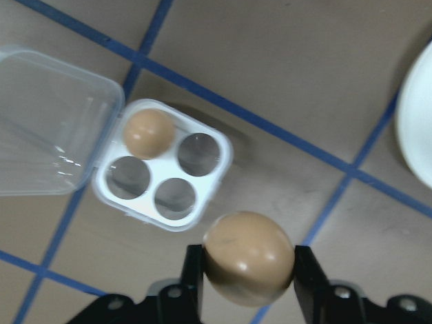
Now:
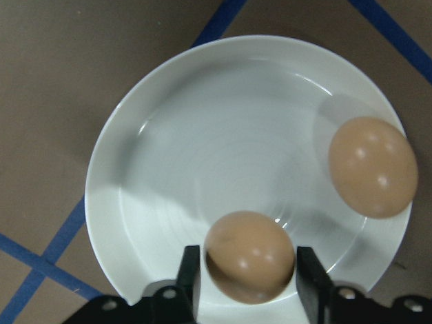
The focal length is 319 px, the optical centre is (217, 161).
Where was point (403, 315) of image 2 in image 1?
on the gripper
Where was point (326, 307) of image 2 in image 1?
on the gripper
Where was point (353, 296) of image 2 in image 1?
on the gripper
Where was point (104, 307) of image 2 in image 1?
on the gripper
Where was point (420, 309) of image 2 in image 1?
on the gripper
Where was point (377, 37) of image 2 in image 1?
out of view
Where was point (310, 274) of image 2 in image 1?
on the gripper
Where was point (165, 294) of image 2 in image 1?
on the gripper
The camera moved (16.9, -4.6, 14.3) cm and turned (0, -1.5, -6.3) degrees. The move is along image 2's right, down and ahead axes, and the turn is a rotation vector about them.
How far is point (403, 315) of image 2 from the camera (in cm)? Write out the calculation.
Same point in image 1: it moves with the camera, so can't triangulate
Depth ≈ 9.6 cm
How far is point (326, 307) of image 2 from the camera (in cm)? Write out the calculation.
Same point in image 1: it moves with the camera, so can't triangulate
Depth ≈ 10.8 cm
